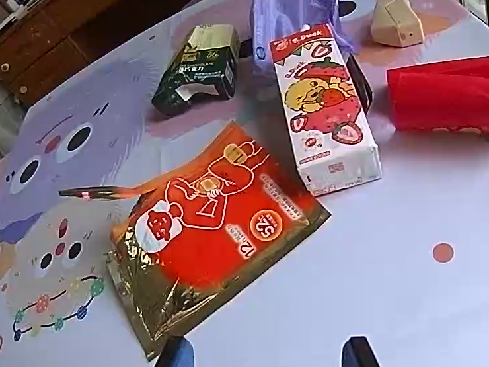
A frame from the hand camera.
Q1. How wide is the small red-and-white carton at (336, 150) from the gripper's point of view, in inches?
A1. 2.0

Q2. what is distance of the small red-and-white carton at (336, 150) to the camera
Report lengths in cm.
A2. 24.5

